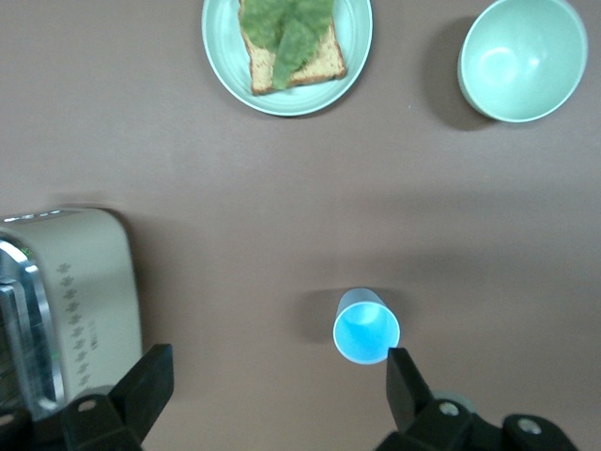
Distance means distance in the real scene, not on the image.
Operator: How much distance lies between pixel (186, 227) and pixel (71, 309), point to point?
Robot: The estimated distance from pixel (71, 309) to pixel (186, 227) is 17.2 cm.
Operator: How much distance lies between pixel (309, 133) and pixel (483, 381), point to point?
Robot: The estimated distance from pixel (483, 381) to pixel (309, 133) is 42.8 cm.
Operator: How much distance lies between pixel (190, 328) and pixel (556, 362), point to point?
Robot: The estimated distance from pixel (556, 362) to pixel (190, 328) is 52.4 cm.
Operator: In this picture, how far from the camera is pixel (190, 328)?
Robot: The depth of pixel (190, 328) is 51.6 cm.
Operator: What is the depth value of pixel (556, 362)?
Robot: Pixel (556, 362) has a depth from the camera of 51.5 cm.
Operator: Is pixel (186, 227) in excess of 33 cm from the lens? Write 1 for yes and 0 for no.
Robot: 1
